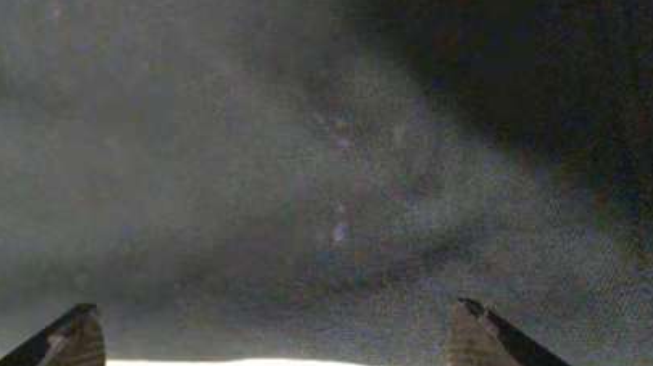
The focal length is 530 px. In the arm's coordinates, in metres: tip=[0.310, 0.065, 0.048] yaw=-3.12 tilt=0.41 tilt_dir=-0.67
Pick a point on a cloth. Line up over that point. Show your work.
Cloth: pixel (244, 107)
Spot straight below the gripper: (341, 238)
Gap right in the picture ≈ -0.028 m
Gap up in the picture ≈ 0.038 m
Picture right, in the arm's axes = (cos(yaw), sin(yaw)) = (cos(-3.12), sin(-3.12)) = (-1.000, -0.022)
Picture up, in the arm's axes = (-sin(yaw), cos(yaw)) = (0.022, -1.000)
Move = gap right · picture right + gap up · picture up = -0.028 · (-1.000, -0.022) + 0.038 · (0.022, -1.000) = (0.029, -0.037) m
New position = tip + move = (0.310, 0.065) + (0.029, -0.037) = (0.339, 0.028) m
Length of the move = √(0.029² + (-0.037)²) = 0.047 m
Lined up before moving (within 0.02 m)? 0.047 ≥ 0.02, so no
